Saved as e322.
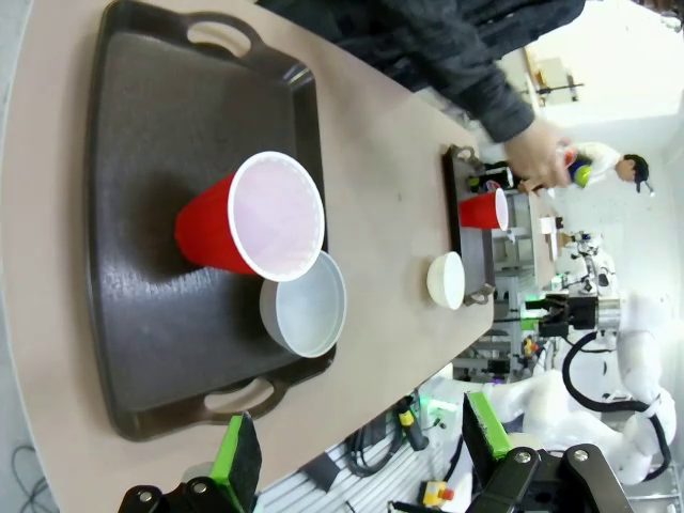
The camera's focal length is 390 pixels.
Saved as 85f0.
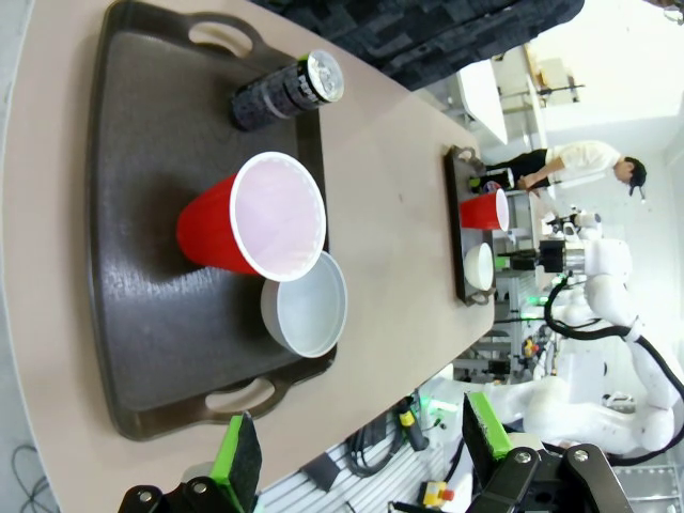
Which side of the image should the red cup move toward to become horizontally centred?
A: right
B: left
B

